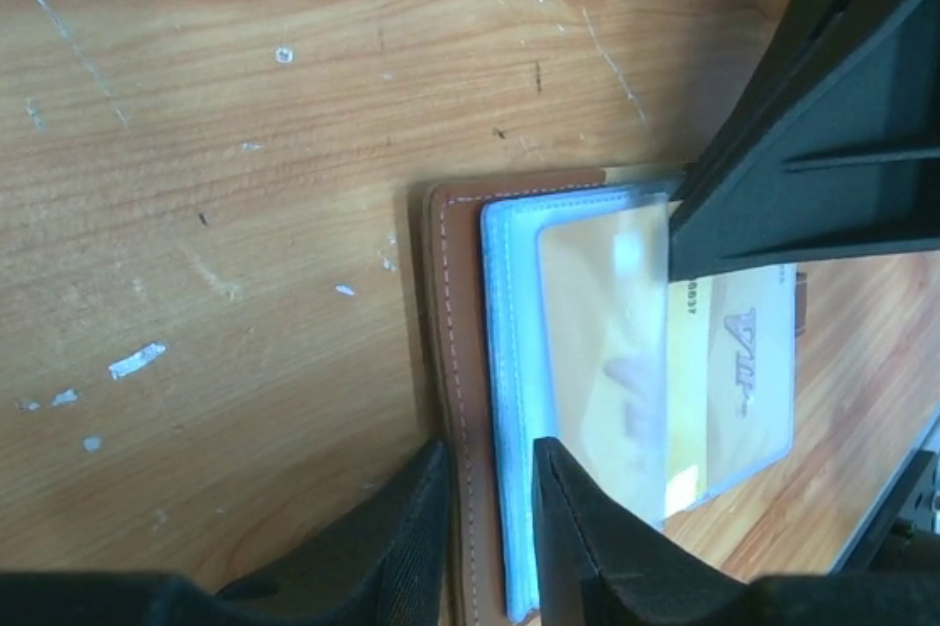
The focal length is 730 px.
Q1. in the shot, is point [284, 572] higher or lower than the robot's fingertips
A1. lower

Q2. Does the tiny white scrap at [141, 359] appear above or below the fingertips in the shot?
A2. above

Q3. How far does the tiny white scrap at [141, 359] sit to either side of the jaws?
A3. 5.1 cm left

